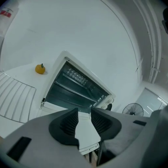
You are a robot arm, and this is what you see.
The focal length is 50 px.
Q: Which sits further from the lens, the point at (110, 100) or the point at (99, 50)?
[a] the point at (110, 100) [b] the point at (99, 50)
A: b
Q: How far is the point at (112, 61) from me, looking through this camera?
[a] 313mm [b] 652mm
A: b
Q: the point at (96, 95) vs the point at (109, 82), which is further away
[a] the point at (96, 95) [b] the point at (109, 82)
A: b
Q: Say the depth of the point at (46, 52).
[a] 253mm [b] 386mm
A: b
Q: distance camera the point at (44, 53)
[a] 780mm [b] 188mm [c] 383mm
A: c
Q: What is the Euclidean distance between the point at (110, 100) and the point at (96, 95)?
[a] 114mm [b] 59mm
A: a
